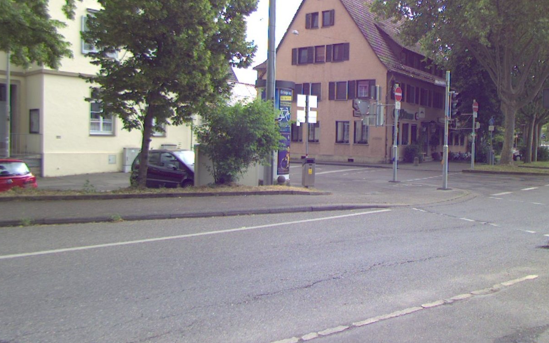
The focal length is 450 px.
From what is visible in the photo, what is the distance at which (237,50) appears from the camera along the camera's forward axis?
38.2ft

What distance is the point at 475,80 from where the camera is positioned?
1327 inches

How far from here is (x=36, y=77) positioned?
22.0m

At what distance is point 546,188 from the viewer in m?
15.2

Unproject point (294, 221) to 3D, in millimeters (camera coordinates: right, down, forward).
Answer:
(384, 889, 8394)

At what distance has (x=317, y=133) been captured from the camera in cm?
3523

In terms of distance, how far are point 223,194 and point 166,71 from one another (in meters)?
2.97

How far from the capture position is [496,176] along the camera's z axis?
2076cm

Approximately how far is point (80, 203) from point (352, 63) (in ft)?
87.6

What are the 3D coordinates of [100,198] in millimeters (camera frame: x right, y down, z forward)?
(-3517, 514, 9965)

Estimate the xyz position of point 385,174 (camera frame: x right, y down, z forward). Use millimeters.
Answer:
(5484, 126, 21875)

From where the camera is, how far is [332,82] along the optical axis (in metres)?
34.1

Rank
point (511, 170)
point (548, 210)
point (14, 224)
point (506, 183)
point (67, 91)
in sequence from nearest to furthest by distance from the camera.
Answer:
point (14, 224), point (548, 210), point (506, 183), point (67, 91), point (511, 170)

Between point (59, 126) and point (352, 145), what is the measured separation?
19.1 m

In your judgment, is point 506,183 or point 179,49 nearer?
point 179,49

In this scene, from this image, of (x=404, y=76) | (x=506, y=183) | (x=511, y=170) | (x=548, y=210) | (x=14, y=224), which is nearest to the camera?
(x=14, y=224)

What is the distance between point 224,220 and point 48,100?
659 inches

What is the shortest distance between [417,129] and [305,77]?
1008 centimetres

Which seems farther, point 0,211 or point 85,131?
point 85,131

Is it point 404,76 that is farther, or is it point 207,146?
point 404,76

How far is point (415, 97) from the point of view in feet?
116

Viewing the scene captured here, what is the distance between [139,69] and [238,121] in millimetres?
2770

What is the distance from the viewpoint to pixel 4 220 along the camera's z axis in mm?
8139
